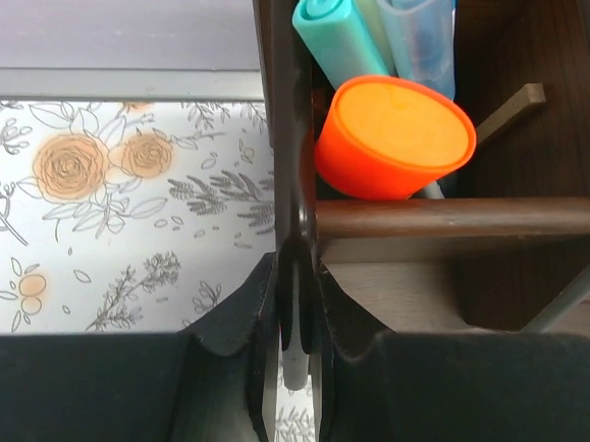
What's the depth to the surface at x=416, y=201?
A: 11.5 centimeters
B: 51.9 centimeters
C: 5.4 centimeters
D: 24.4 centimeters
A
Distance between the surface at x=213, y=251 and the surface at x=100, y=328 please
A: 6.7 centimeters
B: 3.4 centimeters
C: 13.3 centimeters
A
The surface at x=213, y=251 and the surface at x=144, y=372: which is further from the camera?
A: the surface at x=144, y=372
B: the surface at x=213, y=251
B
